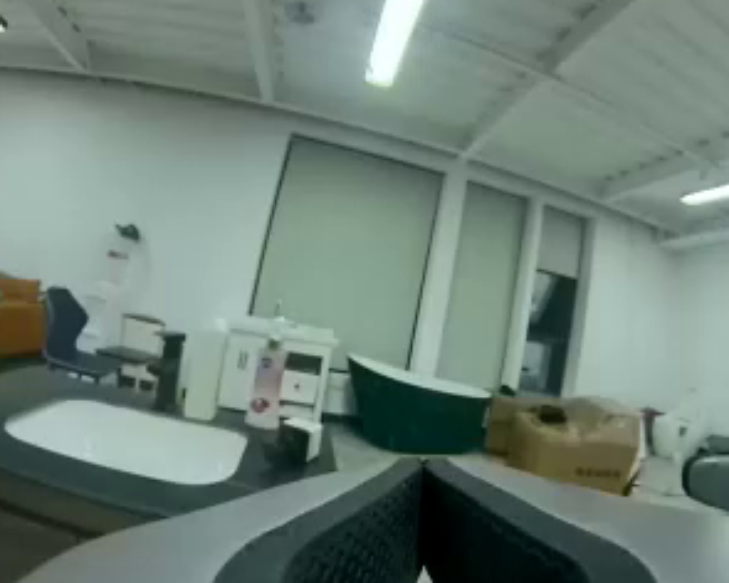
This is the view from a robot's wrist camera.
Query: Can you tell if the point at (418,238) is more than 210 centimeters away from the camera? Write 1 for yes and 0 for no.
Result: 1
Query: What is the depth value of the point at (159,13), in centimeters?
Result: Approximately 235.4 centimeters.
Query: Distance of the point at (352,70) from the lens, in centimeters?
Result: Approximately 281.9 centimeters.
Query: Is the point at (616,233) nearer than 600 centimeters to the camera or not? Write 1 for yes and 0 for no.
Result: 1
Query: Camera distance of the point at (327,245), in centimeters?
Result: Approximately 354.7 centimeters.
